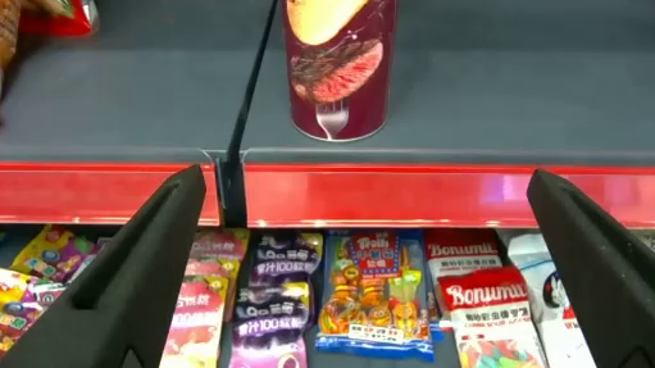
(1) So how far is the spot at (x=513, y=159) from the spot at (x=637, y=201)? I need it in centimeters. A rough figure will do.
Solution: About 8 centimeters.
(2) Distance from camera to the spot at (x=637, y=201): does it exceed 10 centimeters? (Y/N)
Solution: Y.
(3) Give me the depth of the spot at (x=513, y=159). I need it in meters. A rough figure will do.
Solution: About 0.25 meters.
